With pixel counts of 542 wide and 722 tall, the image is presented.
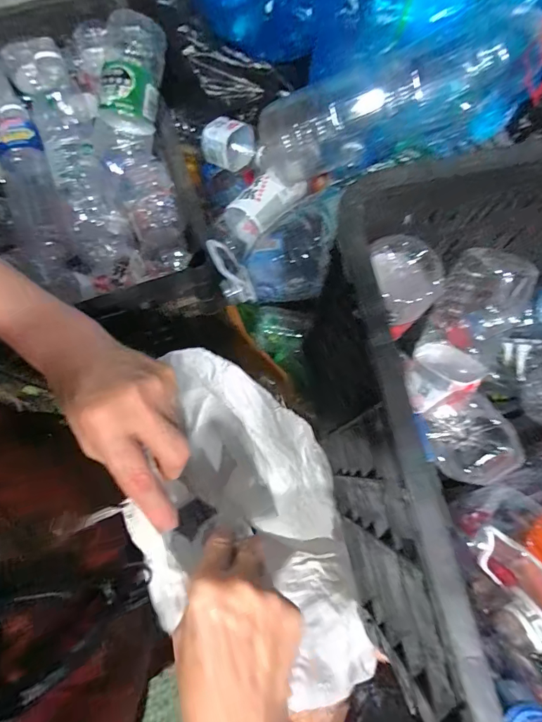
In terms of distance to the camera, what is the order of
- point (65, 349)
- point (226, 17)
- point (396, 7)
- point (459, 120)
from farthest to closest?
point (226, 17) > point (459, 120) > point (396, 7) > point (65, 349)

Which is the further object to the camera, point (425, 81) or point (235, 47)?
point (235, 47)

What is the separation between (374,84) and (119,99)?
278 millimetres

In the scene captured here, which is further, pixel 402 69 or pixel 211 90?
pixel 211 90

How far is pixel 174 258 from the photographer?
0.498 meters

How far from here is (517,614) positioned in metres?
0.292

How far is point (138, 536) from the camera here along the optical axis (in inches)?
10.38

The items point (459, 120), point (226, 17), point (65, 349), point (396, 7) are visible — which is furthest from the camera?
point (226, 17)

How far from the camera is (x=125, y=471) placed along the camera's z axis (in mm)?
246

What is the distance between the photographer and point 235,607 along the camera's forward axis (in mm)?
255

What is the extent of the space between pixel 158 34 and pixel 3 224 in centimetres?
29.6

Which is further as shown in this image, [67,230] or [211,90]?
[211,90]

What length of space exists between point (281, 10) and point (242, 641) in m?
0.693

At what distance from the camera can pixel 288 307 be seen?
1.835 ft

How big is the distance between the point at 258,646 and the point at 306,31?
677 mm

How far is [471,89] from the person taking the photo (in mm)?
433

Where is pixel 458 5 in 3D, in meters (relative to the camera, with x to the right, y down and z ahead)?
(0.186, -0.353, 0.395)

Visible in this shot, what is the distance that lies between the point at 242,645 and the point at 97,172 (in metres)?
0.506

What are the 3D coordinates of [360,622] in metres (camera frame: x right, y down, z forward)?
(0.098, 0.289, 0.449)

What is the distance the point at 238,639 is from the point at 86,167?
1.654 ft

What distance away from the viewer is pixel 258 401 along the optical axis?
14.57 inches

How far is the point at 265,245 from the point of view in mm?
539

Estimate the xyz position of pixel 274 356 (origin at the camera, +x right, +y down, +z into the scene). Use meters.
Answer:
(0.004, -0.008, 0.601)
